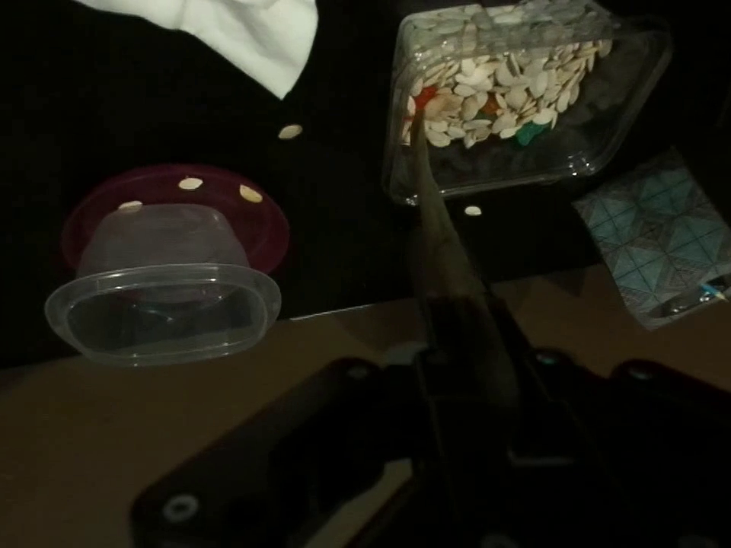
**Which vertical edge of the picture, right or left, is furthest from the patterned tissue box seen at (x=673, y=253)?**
Left

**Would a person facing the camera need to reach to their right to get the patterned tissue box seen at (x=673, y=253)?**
No

